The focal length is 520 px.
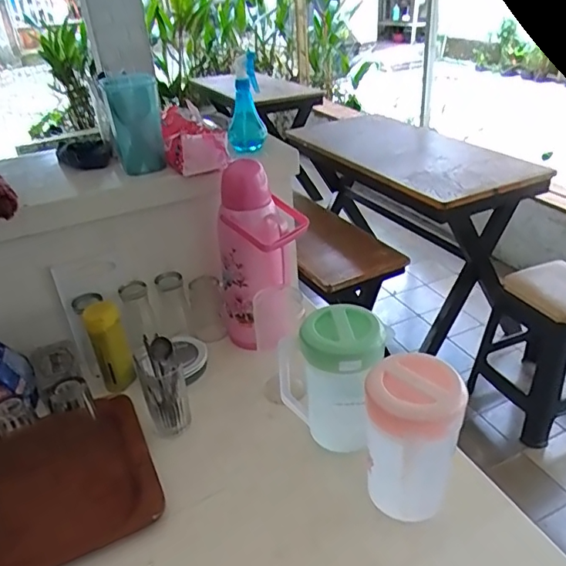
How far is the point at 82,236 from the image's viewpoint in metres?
0.933

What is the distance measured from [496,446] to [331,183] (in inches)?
64.32

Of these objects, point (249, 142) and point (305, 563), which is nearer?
point (305, 563)

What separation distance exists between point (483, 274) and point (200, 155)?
1456 millimetres

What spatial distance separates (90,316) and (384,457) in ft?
1.833

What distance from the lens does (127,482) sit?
80.9 cm

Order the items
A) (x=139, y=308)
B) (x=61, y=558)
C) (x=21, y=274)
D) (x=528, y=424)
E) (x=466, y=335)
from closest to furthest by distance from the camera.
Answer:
(x=61, y=558) < (x=21, y=274) < (x=139, y=308) < (x=528, y=424) < (x=466, y=335)

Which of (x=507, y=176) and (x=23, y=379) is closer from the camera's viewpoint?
(x=23, y=379)

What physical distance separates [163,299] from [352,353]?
0.471 metres

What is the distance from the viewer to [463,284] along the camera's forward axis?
208.7cm

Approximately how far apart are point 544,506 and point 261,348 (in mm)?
1128

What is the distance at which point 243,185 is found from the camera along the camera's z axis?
957 mm

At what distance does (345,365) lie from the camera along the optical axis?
755 millimetres

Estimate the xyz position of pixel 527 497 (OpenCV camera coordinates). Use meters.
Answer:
(0.751, 0.661, 1.603)

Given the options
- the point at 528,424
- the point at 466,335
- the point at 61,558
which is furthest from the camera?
the point at 466,335

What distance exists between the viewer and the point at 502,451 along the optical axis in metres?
1.765

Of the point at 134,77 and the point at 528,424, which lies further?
the point at 528,424

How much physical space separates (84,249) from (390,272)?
1.204 metres

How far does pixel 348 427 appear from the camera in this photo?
2.795 feet

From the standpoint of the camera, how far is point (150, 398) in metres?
0.857

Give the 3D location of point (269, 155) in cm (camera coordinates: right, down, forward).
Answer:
(-2.8, -26.3, 107.4)

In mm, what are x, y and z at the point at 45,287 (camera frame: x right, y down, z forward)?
(-435, 8, 957)

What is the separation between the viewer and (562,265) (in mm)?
1854
